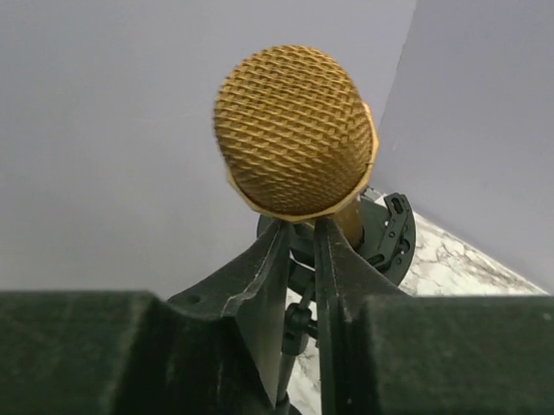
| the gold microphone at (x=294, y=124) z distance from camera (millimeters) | 100 |
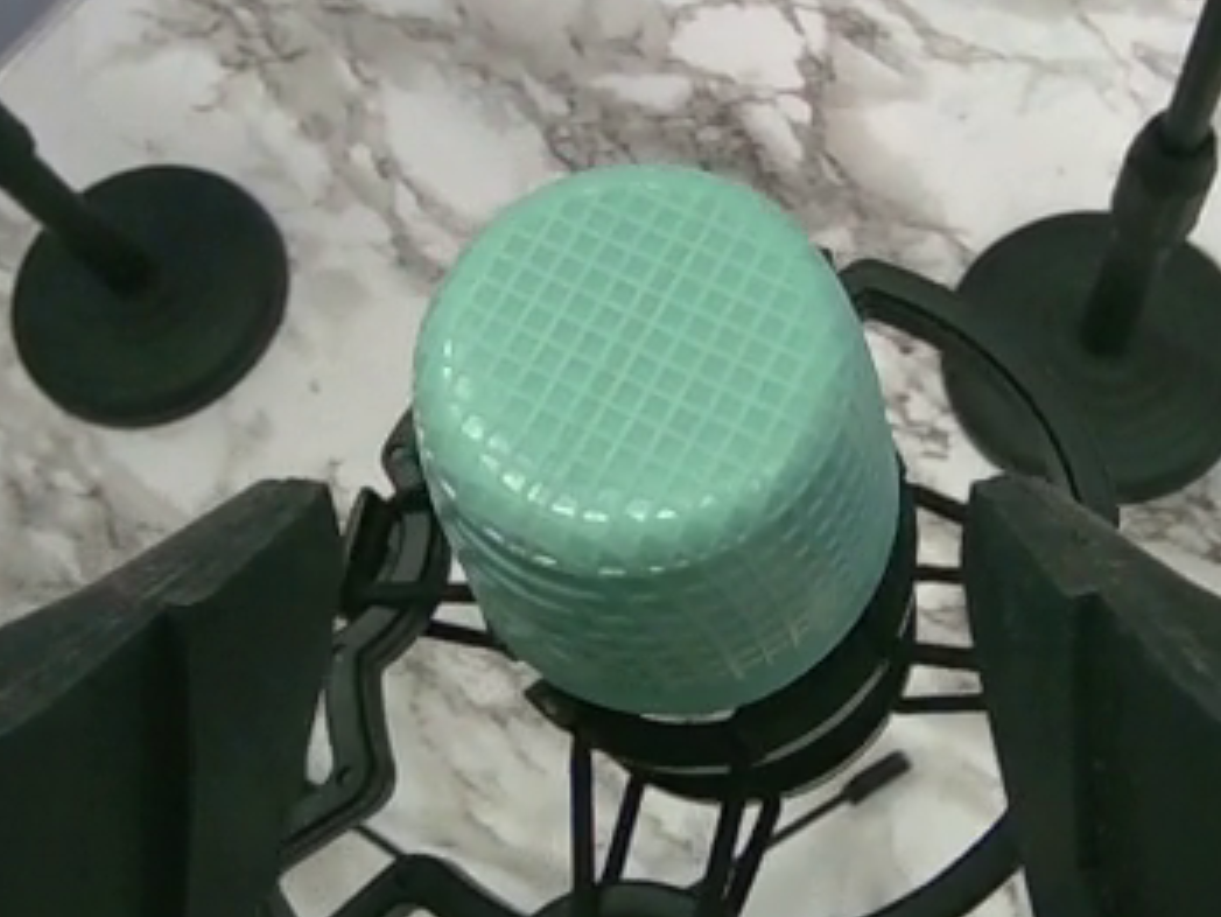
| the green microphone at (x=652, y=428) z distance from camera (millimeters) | 106 |
